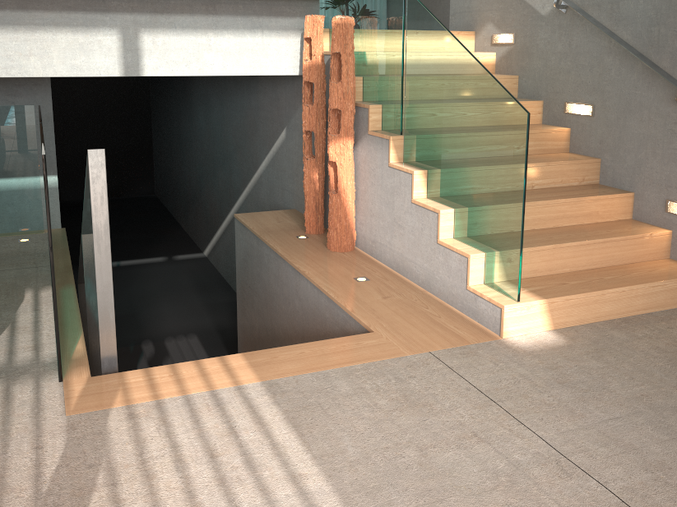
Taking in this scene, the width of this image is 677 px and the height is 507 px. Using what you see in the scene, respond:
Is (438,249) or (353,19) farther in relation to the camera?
(353,19)

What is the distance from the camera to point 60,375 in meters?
3.17

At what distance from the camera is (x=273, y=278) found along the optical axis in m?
5.34

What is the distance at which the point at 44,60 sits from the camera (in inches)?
190

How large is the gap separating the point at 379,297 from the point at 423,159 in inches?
34.7

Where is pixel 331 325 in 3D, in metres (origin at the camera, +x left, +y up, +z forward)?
(0.04, -0.42, 4.30)

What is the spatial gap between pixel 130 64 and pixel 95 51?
0.81ft

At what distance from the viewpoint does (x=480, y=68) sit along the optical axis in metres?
3.69

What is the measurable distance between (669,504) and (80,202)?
516 inches

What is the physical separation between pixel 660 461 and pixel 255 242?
146 inches

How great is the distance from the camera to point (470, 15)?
19.8 ft

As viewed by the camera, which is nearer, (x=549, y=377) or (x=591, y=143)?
(x=549, y=377)

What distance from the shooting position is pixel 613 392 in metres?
3.08

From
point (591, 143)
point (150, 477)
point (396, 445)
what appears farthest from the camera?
point (591, 143)

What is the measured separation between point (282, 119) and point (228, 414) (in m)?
4.09

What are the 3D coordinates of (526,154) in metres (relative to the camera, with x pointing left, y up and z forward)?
(-0.90, 0.47, 3.43)

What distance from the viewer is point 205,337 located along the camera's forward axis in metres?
7.55

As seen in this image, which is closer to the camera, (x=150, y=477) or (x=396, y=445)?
(x=150, y=477)

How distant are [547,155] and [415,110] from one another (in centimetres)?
113

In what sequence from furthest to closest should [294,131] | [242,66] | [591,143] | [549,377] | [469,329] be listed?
1. [294,131]
2. [242,66]
3. [591,143]
4. [469,329]
5. [549,377]

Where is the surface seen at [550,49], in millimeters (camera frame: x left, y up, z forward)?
(-1541, 1478, 5149)

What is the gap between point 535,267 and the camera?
4006 millimetres

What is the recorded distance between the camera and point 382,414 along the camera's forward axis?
2.90 m
